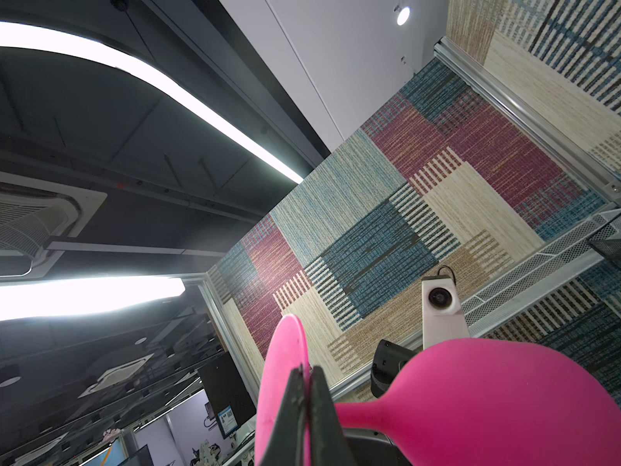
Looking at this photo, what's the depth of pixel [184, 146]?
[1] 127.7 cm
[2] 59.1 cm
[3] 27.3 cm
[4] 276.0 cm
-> [4]
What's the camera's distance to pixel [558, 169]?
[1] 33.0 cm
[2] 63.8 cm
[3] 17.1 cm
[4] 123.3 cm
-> [2]
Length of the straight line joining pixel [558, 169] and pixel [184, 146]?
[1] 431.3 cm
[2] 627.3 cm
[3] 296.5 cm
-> [3]
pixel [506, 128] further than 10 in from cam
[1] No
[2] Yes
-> [2]
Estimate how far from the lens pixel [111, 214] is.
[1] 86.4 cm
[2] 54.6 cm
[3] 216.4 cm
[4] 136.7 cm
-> [3]
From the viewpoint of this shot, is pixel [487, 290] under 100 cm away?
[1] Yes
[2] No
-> [1]
